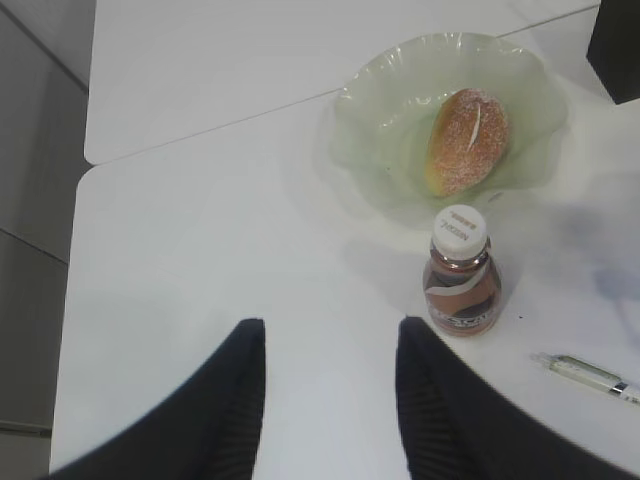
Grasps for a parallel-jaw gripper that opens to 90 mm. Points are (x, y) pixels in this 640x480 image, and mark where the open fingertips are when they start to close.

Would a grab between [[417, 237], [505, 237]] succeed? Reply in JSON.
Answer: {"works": true}

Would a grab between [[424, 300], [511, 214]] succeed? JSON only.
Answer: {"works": true}

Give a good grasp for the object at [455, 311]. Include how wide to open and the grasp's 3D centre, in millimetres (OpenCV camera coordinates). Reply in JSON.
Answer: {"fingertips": [[413, 261], [510, 258]], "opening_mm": 59, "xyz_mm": [90, 23, 315]}

